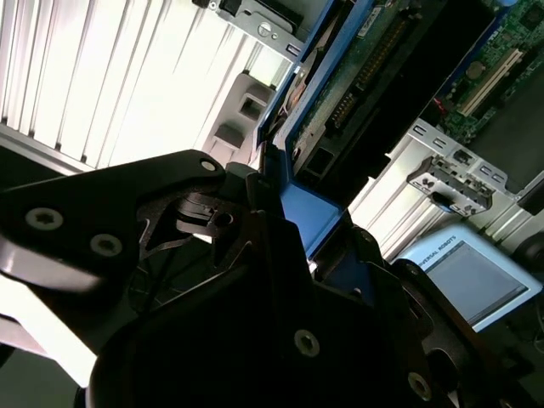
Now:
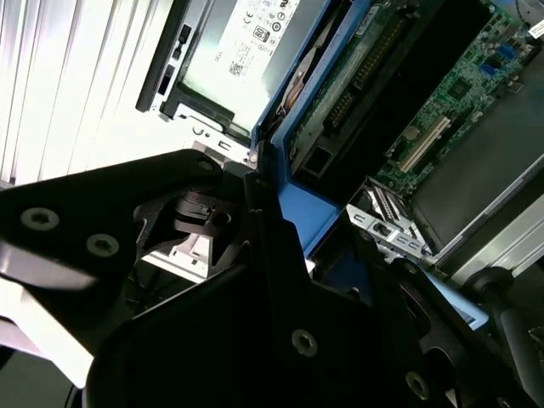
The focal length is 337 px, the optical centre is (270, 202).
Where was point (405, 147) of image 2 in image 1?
[468, 87]
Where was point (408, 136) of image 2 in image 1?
[471, 74]
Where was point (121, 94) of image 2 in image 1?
[155, 31]
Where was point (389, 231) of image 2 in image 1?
[472, 160]
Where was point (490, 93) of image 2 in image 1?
out of view
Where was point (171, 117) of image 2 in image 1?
[233, 14]
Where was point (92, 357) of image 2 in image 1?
on the gripper
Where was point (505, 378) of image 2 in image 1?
on the gripper
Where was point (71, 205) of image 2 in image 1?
on the gripper
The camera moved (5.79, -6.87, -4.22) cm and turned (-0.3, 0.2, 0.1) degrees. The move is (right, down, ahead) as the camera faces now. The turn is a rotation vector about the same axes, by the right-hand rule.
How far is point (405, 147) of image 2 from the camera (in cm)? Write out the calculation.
Match in image 1: (468, 87)
Lens distortion: small
Corrected for the turn = (468, 87) rotated by (0.3, -0.2, -0.1) degrees = (467, 85)
Disparity in x = 467 − 405 = 62 px
Pixels from centre = 467 − 270 = 197 px
Depth = (focal length × move right − pixels from centre × move ahead) / disparity = (337 × 5.79 − 197 × (-4.22)) / 62 = (1951.23 − (-831.34)) / 62 = 2782.57 / 62 = 44.9 cm
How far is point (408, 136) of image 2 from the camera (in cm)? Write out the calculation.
Match in image 1: (471, 74)
Lens distortion: small
Corrected for the turn = (471, 74) rotated by (0.3, -0.2, -0.1) degrees = (470, 72)
Disparity in y = 72 − 136 = -64 px
Pixels from centre = 72 − 202 = -130 px
Depth = (focal length × move down − pixels from centre × move ahead) / disparity = (337 × (-6.87) − (-130) × (-4.22)) / (-64) = (-2315.19 − 548.6) / (-64) = -2863.79 / (-64) = 44.7 cm
